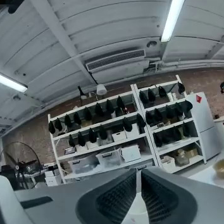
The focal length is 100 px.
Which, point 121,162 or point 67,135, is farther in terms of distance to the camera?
point 67,135

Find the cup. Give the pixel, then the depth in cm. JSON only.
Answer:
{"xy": [135, 210], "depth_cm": 26.2}

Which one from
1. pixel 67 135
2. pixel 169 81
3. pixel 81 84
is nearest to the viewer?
pixel 67 135

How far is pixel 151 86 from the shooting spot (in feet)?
6.192

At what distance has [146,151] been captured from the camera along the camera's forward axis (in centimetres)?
198.4

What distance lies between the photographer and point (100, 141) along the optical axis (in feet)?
6.157

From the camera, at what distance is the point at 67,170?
8.551ft

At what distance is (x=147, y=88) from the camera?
74.27 inches

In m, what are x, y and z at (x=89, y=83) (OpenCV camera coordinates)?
(-0.753, -0.945, 3.222)

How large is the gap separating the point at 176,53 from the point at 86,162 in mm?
3831

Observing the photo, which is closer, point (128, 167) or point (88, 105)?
point (128, 167)

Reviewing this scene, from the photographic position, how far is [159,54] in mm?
2335

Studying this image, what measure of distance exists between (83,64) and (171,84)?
83.52 inches

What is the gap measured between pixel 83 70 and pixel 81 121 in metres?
1.255

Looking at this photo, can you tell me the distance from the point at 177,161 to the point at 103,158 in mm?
1501

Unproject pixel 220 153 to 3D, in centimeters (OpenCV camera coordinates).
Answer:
(259.4, 96.6, 124.4)

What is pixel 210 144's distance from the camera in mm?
1346

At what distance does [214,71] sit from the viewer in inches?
91.21
